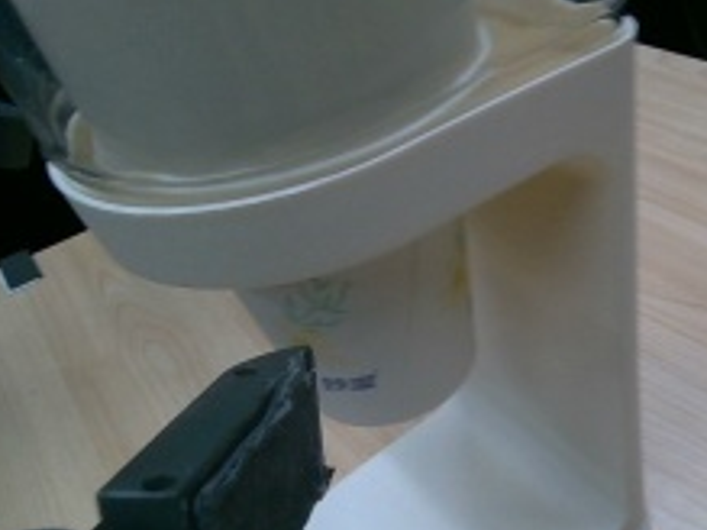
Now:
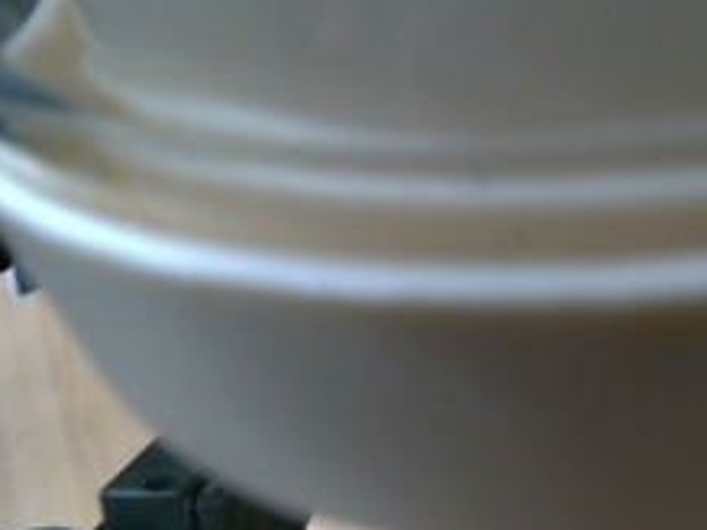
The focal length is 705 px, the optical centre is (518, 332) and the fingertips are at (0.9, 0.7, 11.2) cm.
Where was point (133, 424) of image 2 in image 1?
[124, 374]
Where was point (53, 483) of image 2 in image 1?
[65, 422]
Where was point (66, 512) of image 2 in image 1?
[80, 443]
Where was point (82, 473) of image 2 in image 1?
[87, 414]
